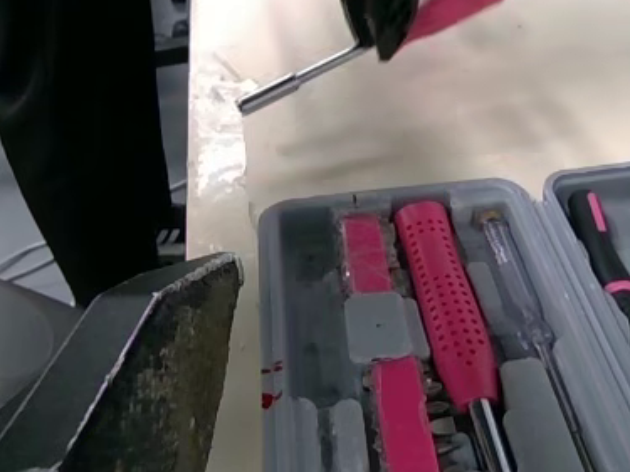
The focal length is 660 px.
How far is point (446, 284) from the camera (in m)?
0.26
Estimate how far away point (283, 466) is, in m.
0.20
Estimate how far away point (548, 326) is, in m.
0.25
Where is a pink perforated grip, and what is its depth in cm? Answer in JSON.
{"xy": [464, 363], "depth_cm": 23.0}
